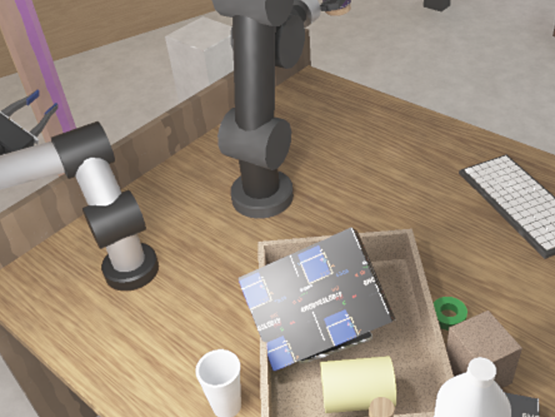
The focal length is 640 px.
I'd like the distance from the camera to the mug near (x=356, y=383). (in cm) Format: JSON
Answer: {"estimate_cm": 97}
which one is more distant point (x=416, y=239) or the box near (x=483, y=343)
Format: JSON
Answer: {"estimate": "point (x=416, y=239)"}
Taking 50cm as the threshold, is point (x=489, y=318) beyond it from the camera? Format: JSON
Answer: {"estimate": true}
Say which is nearer to the lens: point (x=99, y=172) or point (x=8, y=134). Format: JSON
Answer: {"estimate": "point (x=99, y=172)"}
